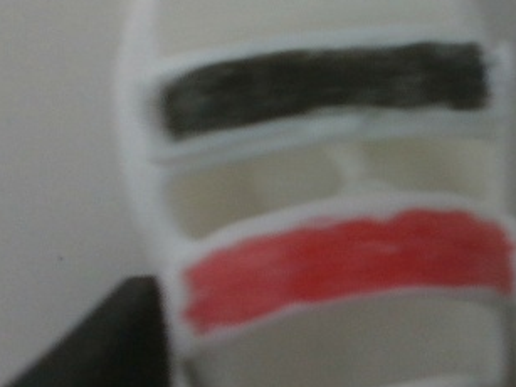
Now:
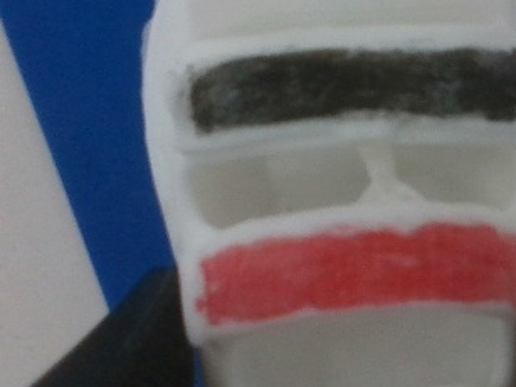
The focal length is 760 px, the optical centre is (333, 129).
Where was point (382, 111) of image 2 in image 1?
moved
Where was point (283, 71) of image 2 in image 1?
moved
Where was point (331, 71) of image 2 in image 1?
moved
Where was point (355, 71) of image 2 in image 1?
moved
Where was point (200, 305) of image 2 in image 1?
moved
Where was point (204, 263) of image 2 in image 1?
moved
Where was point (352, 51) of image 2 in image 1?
moved
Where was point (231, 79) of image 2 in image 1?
moved
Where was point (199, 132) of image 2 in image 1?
moved
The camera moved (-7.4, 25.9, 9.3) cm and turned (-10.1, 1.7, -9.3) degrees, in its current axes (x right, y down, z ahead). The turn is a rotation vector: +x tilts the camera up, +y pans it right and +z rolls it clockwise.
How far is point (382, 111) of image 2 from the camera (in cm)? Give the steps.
Match in image 1: it moved, so can't triangulate
Depth by eye ≈ 9.5 cm
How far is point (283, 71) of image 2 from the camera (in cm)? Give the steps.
Match in image 1: it moved, so can't triangulate
Depth by eye ≈ 9.4 cm
